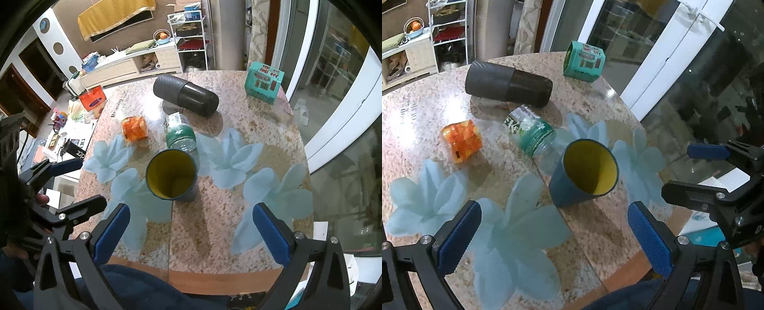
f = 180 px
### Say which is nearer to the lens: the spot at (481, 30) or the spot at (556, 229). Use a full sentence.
Checking the spot at (481, 30) against the spot at (556, 229), the one with less depth is the spot at (556, 229).

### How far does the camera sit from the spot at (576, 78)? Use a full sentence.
The distance from the camera to the spot at (576, 78) is 46.7 cm.

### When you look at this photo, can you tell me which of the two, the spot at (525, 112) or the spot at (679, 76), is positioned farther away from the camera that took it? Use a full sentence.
Seen from the camera, of the spot at (525, 112) and the spot at (679, 76) the further one is the spot at (679, 76).

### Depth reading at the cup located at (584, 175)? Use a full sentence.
The z-distance from the camera to the cup located at (584, 175) is 27.5 cm.

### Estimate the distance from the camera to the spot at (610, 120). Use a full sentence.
From the viewpoint of this photo, the spot at (610, 120) is 43.7 cm away.

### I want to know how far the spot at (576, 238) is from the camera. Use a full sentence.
From the lens, the spot at (576, 238) is about 27.4 cm away.

